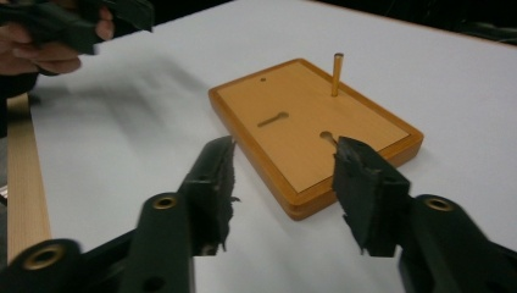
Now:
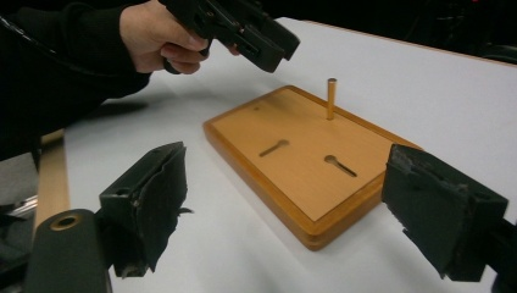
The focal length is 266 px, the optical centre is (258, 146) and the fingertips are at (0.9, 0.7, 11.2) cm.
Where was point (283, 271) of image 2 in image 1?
[267, 240]
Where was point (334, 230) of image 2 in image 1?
[318, 202]
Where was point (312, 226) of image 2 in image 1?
[295, 197]
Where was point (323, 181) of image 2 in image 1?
[314, 155]
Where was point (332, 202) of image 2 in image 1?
[319, 176]
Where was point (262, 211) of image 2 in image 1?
[255, 180]
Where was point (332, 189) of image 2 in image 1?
[321, 164]
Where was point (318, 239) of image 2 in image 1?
[299, 210]
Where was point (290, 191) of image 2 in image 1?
[279, 163]
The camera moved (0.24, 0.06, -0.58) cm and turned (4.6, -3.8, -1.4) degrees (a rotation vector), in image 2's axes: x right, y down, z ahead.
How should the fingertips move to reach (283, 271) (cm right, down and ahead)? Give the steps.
Match in image 1: (267, 240)
Lens distortion: small
Without the rotation = (267, 240) rotated by (-4.6, 3.8, 1.4) degrees = (283, 266)
Shift in y = 266 - 271 = -5 px, too small to triangulate
Estimated depth ≈ 17.0 cm
Right of the camera = (x - centre x) * depth / focal length = (283 - 258) * 17.0 / 266 = 1.6 cm
Down from the camera = (y - centre y) * depth / focal length = (271 - 146) * 17.0 / 266 = 8.0 cm
Offset = (right, down, depth) - fingertips = (1.6, 8.0, 17.0) - (0.9, 0.7, 11.2) = (0.7, 7.3, 5.8) cm
If I closed now, would that point be between the fingertips? no
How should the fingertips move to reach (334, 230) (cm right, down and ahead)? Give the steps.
Match in image 1: (318, 202)
Lens distortion: small
Without the rotation = (318, 202) rotated by (-4.6, 3.8, 1.4) degrees = (337, 228)
Shift in x = 337 - 334 = 3 px, too small to triangulate
Estimated depth ≈ 17.5 cm
Right of the camera = (x - centre x) * depth / focal length = (334 - 258) * 17.5 / 266 = 5.0 cm
Down from the camera = (y - centre y) * depth / focal length = (230 - 146) * 17.5 / 266 = 5.5 cm
Offset = (right, down, depth) - fingertips = (5.0, 5.5, 17.5) - (0.9, 0.7, 11.2) = (4.1, 4.8, 6.3) cm
If I closed now, would that point be between the fingertips? no
